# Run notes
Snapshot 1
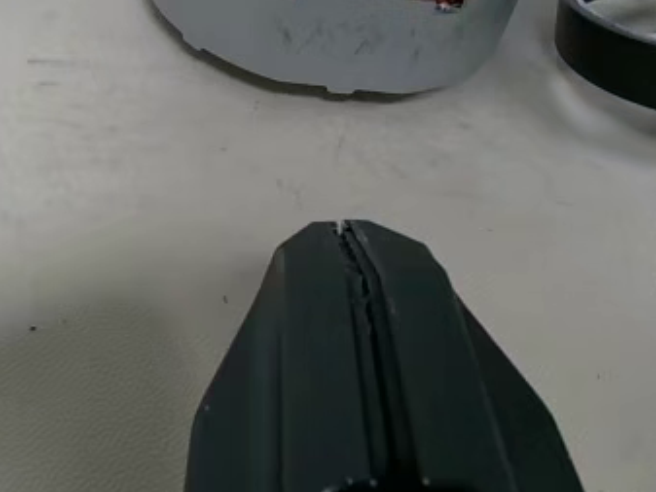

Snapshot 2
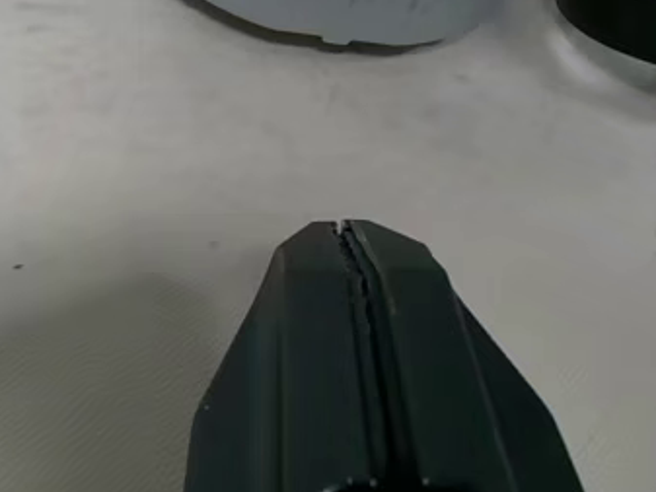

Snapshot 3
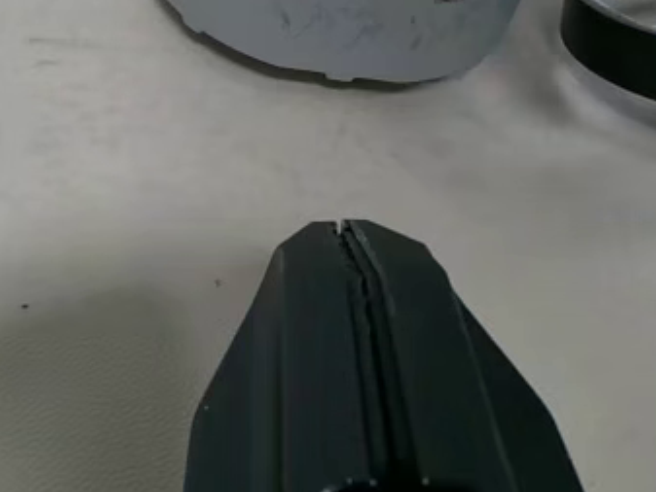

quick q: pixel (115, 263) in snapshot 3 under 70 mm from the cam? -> no
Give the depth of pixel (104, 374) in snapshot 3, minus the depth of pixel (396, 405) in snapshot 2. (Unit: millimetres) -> 55
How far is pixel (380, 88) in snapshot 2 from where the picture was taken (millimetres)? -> 168
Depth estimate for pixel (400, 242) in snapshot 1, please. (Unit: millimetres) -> 89
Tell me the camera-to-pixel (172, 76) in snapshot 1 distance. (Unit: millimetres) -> 170
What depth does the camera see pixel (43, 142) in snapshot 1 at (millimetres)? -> 149
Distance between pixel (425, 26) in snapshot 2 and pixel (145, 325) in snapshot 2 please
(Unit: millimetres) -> 93
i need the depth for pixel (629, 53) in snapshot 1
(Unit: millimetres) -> 172
